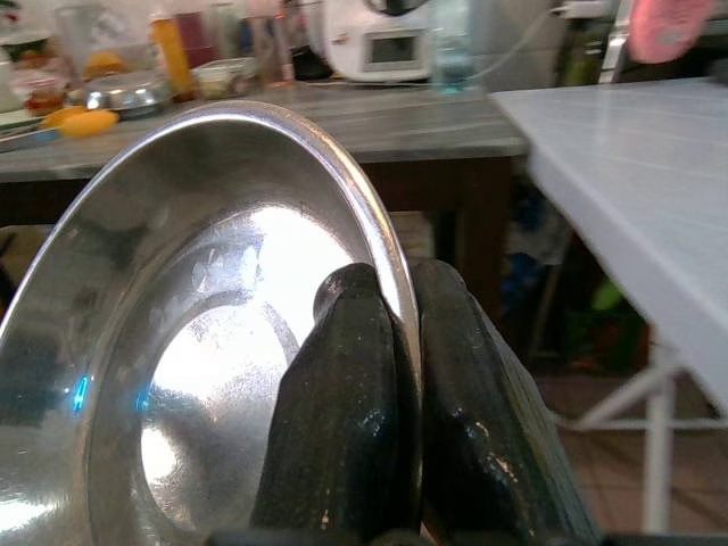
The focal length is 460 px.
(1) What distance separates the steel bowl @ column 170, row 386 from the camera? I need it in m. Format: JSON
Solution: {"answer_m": 0.158}
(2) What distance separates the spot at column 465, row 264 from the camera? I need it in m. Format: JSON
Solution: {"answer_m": 0.637}
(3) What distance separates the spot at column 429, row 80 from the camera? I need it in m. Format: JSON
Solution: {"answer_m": 0.861}
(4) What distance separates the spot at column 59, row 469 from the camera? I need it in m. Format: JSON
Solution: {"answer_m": 0.155}
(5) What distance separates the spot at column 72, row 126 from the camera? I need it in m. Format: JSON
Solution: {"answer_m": 0.778}
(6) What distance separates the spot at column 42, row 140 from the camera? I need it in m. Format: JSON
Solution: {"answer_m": 0.772}
